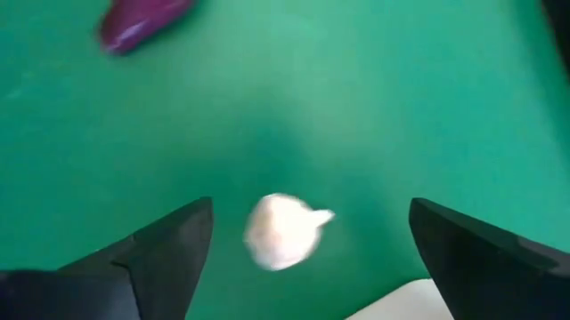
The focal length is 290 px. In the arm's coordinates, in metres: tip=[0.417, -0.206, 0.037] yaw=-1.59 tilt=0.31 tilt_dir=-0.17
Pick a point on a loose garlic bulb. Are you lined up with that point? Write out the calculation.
Loose garlic bulb: pixel (281, 231)
Spot straight below the gripper: (304, 194)
Error right in the image ≈ -0.013 m
Error up in the image ≈ -0.011 m
Image right, in the arm's axes = (cos(yaw), sin(yaw)) = (cos(-1.59), sin(-1.59)) = (-0.019, -1.000)
Image up, in the arm's axes = (-sin(yaw), cos(yaw)) = (1.000, -0.019)
Move = error right × image right + error up × image up = -0.013 × (-0.019, -1.000) + (-0.011) × (1.000, -0.019) = (-0.011, 0.013) m
New position = tip + move = (0.417, -0.206) + (-0.011, 0.013) = (0.406, -0.193) m
Distance to move = √((-0.011)² + 0.013²) = 0.017 m
Lined up (within 0.02 m)? 0.017 < 0.02, so yes
